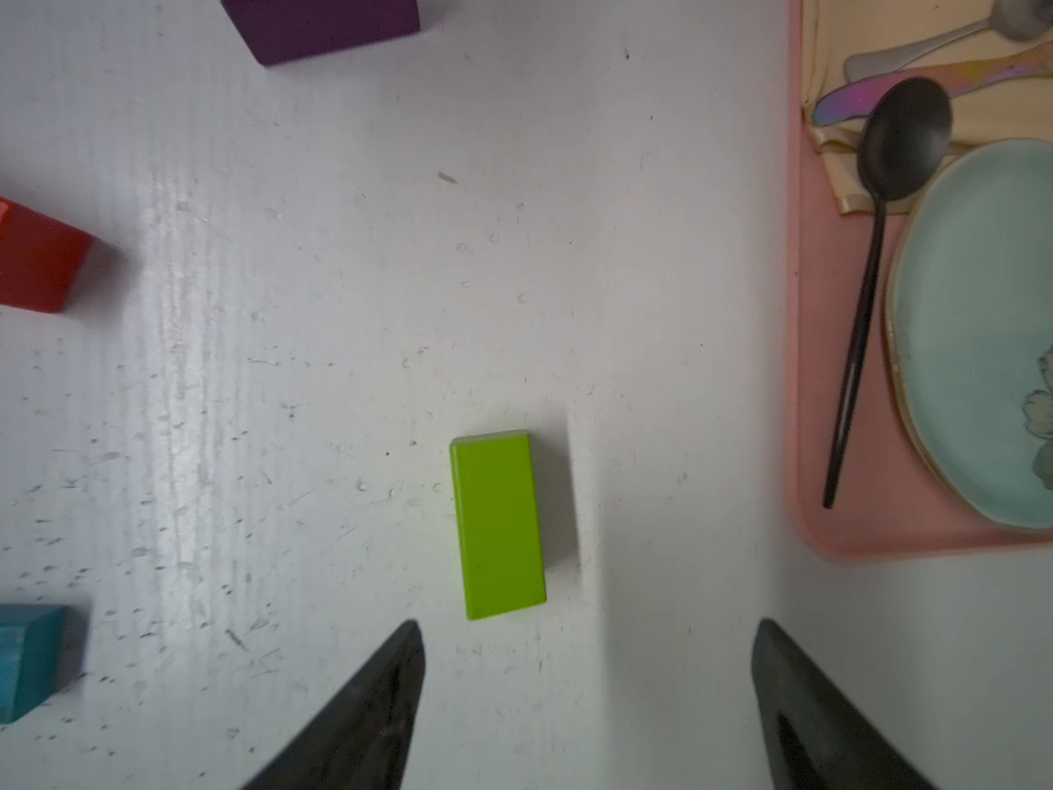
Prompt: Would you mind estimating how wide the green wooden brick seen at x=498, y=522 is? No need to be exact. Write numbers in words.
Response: one inch

